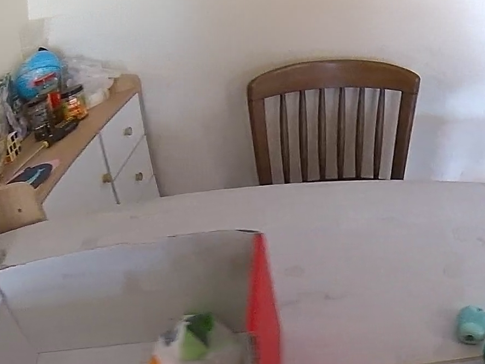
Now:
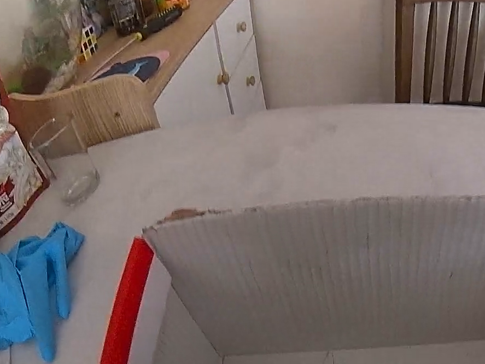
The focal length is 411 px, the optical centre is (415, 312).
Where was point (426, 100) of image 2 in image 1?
[286, 181]
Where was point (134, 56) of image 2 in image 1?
[39, 162]
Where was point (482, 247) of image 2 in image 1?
[112, 276]
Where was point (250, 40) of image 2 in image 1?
[141, 140]
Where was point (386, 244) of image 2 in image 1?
[73, 279]
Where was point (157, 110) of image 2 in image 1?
[45, 208]
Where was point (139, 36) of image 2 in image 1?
[46, 144]
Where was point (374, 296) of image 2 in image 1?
[83, 310]
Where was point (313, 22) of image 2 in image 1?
[191, 120]
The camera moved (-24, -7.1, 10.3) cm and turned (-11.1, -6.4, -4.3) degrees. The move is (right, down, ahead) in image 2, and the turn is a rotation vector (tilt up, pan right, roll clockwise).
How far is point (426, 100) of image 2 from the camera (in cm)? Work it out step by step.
Match in image 1: (286, 181)
Lens distortion: too large to triangulate
Estimated depth ≈ 94.2 cm
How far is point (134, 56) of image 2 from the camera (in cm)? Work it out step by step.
Match in image 1: (39, 162)
Lens distortion: too large to triangulate
Estimated depth ≈ 40.0 cm
